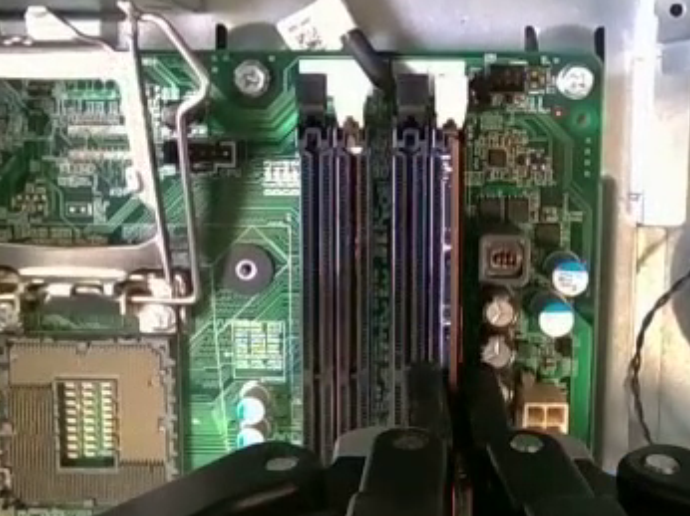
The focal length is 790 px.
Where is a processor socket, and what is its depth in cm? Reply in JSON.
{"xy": [78, 411], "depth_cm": 18.2}
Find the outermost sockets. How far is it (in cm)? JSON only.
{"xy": [437, 254], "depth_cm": 16.1}
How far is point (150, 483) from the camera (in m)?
0.184
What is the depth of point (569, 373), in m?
0.182
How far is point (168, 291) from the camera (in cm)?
17.6
